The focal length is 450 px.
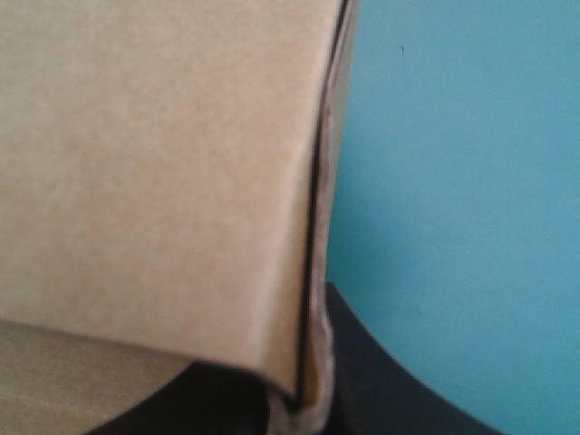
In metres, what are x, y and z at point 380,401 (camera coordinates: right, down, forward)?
(0.014, 0.031, 0.069)

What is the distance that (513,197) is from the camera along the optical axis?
0.24m

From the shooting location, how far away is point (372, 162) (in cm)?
25.3

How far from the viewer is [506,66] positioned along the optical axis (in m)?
0.24

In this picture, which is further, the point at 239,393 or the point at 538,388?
the point at 538,388

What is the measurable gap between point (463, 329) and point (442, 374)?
28mm

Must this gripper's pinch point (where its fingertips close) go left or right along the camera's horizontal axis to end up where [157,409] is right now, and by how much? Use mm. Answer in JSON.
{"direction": "left", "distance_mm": 20}

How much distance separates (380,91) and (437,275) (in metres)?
0.11

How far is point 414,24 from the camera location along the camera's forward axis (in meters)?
0.25

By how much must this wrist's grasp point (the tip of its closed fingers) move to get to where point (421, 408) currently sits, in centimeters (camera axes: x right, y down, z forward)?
(1.8, -0.1, -5.6)

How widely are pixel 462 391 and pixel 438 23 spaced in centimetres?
20.3

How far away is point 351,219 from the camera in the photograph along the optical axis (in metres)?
0.26

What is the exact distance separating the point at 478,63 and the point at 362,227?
0.358 feet

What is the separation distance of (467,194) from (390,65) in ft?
0.27

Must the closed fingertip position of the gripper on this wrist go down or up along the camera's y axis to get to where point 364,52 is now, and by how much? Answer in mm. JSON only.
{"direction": "up", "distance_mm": 113}

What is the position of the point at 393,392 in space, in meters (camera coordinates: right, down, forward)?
(0.017, 0.031, 0.071)

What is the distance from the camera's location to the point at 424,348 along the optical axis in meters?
0.25

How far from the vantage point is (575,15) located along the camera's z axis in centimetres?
24.1

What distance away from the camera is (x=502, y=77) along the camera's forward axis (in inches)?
9.65

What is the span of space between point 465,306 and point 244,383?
0.671 feet

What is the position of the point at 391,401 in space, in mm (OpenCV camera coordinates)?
(15, 31, 68)

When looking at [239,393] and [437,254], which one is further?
[437,254]

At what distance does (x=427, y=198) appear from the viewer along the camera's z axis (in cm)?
25.0

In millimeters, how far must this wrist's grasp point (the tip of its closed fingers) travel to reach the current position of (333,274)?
136
